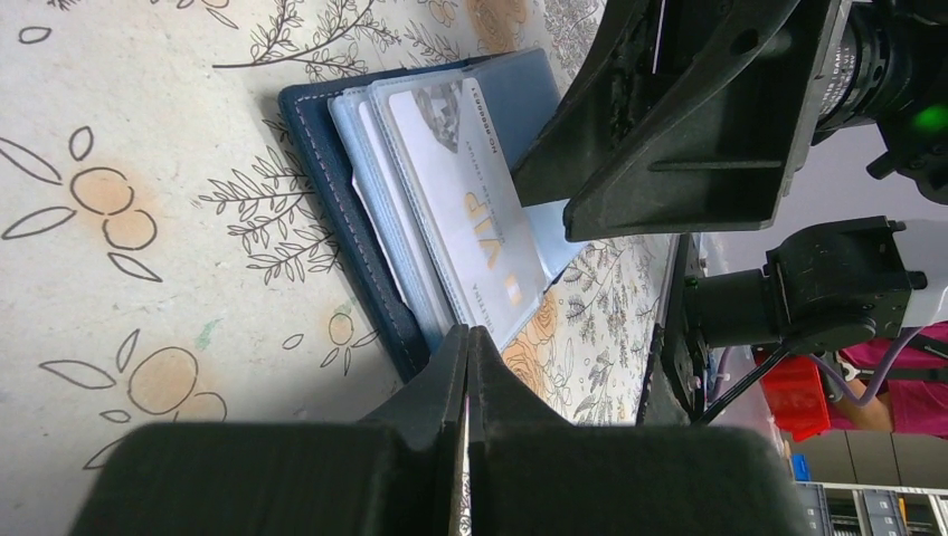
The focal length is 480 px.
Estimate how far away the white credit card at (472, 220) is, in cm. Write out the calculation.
Real size: about 8.5 cm
Endpoints: (425, 87), (512, 329)
Size in pixels = sqrt((512 - 425)^2 + (329 - 87)^2) = 257 px
Depth = focal length * real size / size in pixels = 480 * 8.5 / 257 = 15.9 cm
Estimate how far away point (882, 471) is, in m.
3.928
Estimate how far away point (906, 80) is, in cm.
20.9
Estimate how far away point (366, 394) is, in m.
0.127
